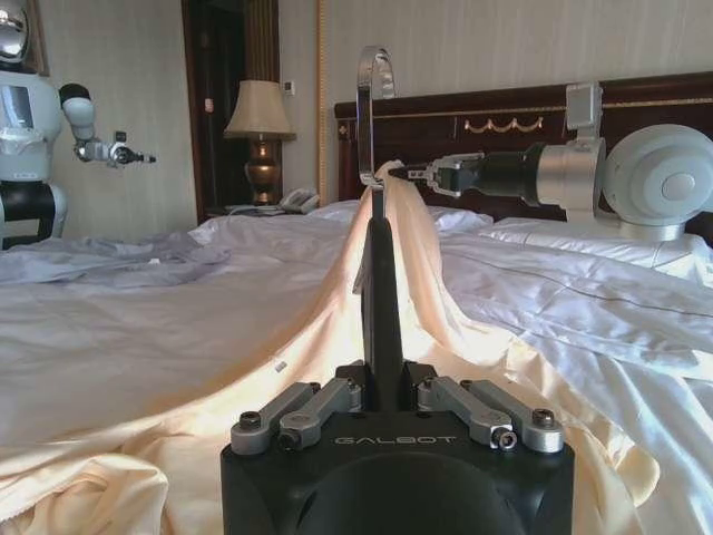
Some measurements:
**What's the camera's distance to the spot at (695, 73)? [m] A rough figure will do. Leave out the unit.**
1.4

**camera to the spot at (656, 51) distance pls
[m] A rough figure will do. Leave out the unit.**
1.5

**I need the actual distance from the spot at (72, 214) to the spot at (656, 51), not the on-screen one. [m] A rough figure will do. Leave out the unit.**
3.5

**Tell which is farther away: the spot at (562, 78) or the spot at (269, 321).**
spot at (562, 78)

**Which of the spot at (72, 214) and the spot at (231, 352) is at the front, depth-wise?**
spot at (231, 352)

**Depth of the spot at (207, 310) from the viewer? [m] A rough figure will do. Leave out the unit.**
0.9

